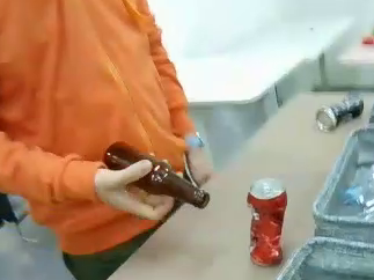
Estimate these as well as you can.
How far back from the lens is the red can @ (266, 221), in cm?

Maybe 58.1 cm.

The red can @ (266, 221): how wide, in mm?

45 mm, roughly.

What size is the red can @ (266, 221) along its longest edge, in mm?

It comes to about 130 mm.

